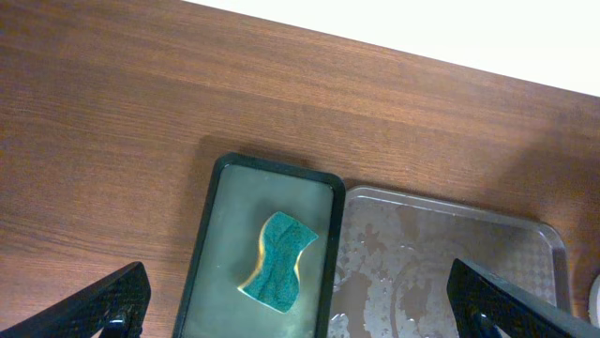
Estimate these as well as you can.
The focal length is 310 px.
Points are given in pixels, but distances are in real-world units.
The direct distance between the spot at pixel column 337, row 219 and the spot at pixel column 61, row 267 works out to 36.1cm.
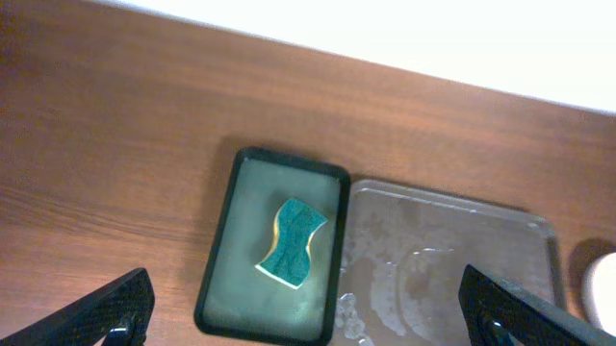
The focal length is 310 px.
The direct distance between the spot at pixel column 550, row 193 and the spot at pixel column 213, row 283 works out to 66.1cm.
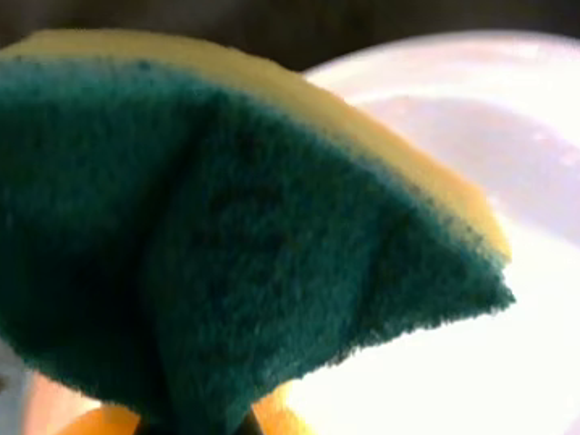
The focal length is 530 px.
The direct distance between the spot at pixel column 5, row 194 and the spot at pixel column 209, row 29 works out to 5.9cm.
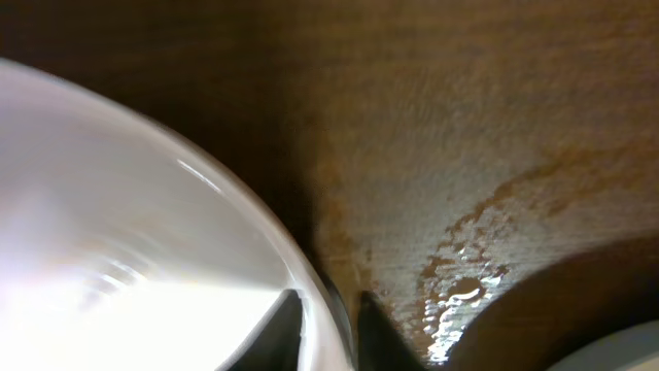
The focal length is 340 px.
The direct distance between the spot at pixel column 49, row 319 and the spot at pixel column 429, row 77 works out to 16.7cm.
